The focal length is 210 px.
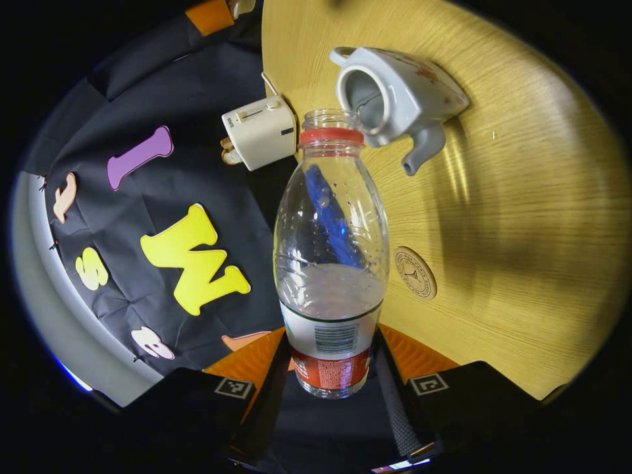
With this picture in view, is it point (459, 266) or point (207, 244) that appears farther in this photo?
point (207, 244)

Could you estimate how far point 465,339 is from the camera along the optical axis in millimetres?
232

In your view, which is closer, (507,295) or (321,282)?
(321,282)

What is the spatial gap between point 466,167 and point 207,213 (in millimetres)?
662

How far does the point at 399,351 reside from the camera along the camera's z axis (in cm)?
9.4

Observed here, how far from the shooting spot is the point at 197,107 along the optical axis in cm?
49.4

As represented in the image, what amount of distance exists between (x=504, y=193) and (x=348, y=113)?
5.17 inches

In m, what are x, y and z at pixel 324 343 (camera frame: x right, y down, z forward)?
(0.004, 0.063, 0.098)

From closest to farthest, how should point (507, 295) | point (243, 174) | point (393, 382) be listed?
1. point (393, 382)
2. point (507, 295)
3. point (243, 174)

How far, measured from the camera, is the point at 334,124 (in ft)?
0.293

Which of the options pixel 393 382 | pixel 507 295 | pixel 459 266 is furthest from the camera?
pixel 459 266

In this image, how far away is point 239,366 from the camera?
8.4cm

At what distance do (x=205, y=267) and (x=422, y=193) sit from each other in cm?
64.6

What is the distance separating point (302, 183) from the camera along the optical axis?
9.3cm

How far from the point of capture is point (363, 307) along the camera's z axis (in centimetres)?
9.5

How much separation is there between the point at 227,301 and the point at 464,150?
2.403ft

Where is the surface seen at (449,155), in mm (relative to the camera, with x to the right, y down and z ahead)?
(114, -83, 144)

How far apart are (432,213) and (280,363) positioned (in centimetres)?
21.8

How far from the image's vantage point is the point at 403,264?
0.338m

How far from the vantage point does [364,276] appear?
0.094 metres

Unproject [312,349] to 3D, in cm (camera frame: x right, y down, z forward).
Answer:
(-0.3, 7.1, 10.2)

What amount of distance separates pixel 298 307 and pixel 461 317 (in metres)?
0.270
